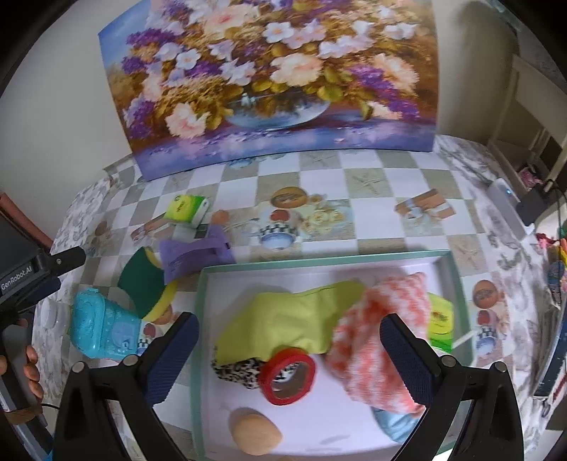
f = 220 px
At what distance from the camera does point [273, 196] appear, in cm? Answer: approx. 30.6 centimeters
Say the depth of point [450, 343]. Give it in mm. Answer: approx. 149 millimeters
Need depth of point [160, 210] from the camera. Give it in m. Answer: approx. 0.340 meters
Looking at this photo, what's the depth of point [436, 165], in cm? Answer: approx. 29.2 centimeters
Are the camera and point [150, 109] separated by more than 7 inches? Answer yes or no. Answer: yes
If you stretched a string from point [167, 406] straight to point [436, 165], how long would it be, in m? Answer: approx. 0.543 meters
